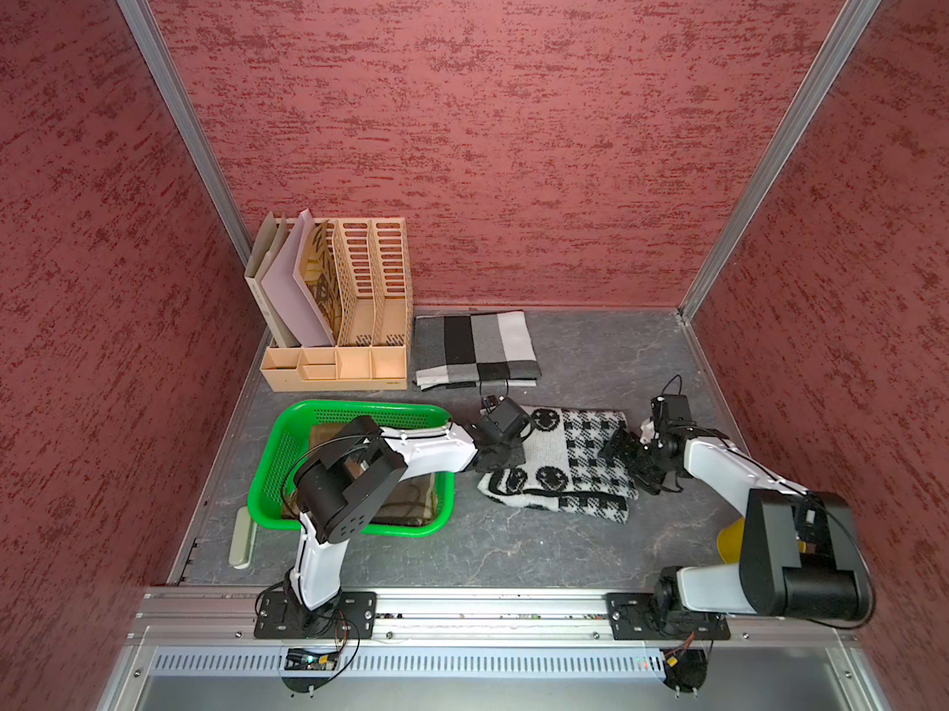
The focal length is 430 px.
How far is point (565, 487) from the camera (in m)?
0.856
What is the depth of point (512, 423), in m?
0.747
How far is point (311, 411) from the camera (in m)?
0.920
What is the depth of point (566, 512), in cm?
85.7
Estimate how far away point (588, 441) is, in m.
0.931
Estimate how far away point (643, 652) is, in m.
0.725
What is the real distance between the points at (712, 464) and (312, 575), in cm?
56.4
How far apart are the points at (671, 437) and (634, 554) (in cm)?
29.3
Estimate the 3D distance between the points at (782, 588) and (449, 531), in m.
0.551
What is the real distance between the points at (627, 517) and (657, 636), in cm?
19.3
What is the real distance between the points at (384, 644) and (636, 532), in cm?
51.1
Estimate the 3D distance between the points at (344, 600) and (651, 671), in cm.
52.9
